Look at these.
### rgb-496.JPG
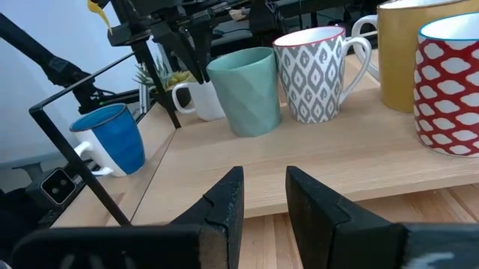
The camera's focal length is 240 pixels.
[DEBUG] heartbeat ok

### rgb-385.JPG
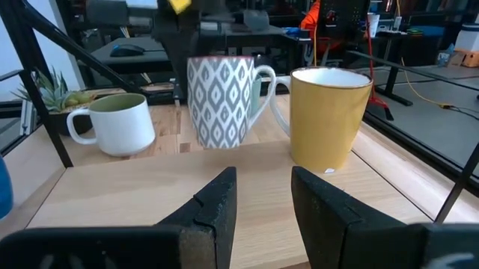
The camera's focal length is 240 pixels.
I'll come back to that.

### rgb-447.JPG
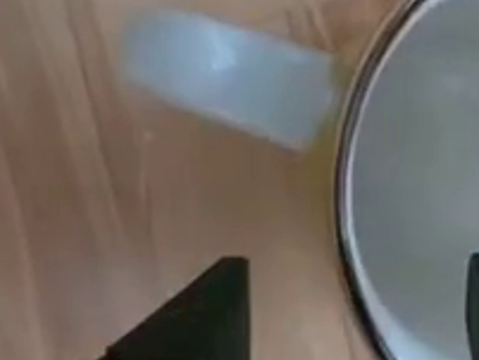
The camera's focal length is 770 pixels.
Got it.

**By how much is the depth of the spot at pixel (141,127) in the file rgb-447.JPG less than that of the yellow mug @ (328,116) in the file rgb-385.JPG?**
40 mm

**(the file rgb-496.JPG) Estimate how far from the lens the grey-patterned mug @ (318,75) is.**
about 279 mm

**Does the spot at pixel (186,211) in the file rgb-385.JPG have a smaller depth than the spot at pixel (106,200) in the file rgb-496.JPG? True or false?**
true

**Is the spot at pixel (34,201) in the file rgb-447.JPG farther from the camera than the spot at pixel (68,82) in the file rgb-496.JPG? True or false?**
false

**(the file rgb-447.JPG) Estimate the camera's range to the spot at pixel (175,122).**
about 228 mm

